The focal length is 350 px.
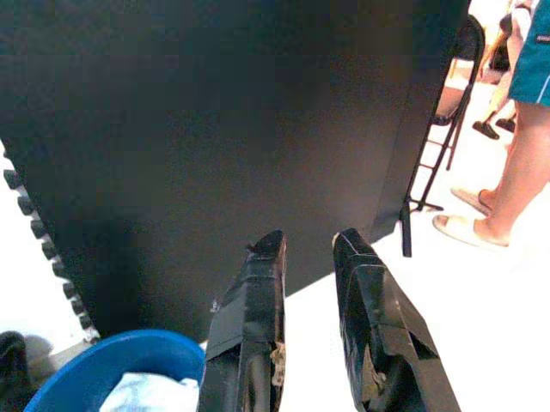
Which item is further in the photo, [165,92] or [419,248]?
[419,248]

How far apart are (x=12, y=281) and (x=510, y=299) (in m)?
1.26

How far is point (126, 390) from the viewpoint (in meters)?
0.64

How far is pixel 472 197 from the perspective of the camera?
1.40 meters

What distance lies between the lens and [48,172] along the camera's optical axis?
1.563ft

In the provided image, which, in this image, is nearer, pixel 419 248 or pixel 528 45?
pixel 528 45

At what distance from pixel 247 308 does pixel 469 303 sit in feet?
3.75

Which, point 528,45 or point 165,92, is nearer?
point 165,92

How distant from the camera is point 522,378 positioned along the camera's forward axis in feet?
2.77

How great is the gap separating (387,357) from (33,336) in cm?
90.2

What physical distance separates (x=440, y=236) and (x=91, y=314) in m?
1.11

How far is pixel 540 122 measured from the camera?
0.92 m

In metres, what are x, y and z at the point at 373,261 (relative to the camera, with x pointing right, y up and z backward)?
(0.022, -0.013, -0.079)

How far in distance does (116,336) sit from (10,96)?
41.1 centimetres

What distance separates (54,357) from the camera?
788 millimetres

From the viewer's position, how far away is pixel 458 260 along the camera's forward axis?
1155 millimetres

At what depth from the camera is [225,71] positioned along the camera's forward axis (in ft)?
1.79

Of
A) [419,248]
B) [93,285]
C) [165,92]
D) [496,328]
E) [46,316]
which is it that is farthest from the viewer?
[419,248]

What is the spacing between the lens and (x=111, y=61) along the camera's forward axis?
449 mm

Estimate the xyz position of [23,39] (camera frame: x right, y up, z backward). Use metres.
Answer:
(-0.283, 0.184, -0.389)

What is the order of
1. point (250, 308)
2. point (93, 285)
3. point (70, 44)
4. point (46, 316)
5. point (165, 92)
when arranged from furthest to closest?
1. point (46, 316)
2. point (93, 285)
3. point (165, 92)
4. point (70, 44)
5. point (250, 308)

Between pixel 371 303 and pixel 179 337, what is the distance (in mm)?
632

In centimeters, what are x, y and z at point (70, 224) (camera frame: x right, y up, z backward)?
(-31.4, -3.3, -52.9)
